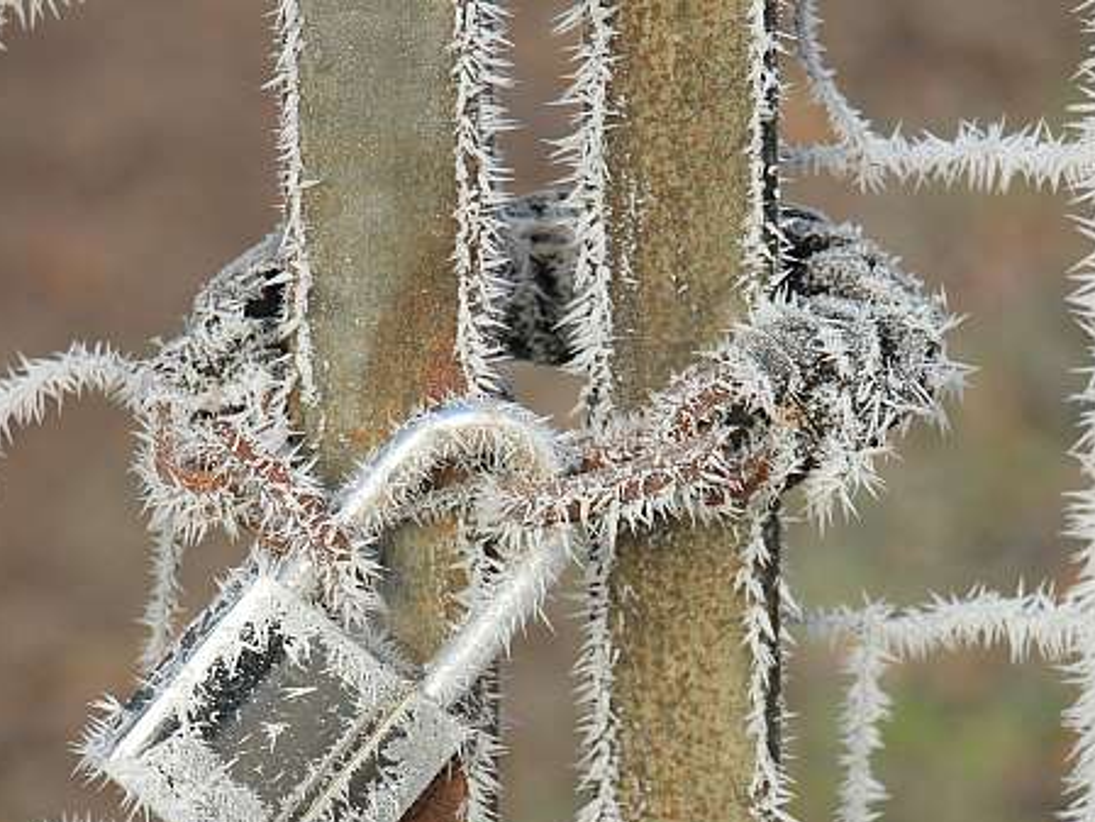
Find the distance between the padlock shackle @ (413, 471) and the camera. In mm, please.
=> 444
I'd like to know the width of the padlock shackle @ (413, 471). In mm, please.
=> 31
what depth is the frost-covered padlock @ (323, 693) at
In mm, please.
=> 444
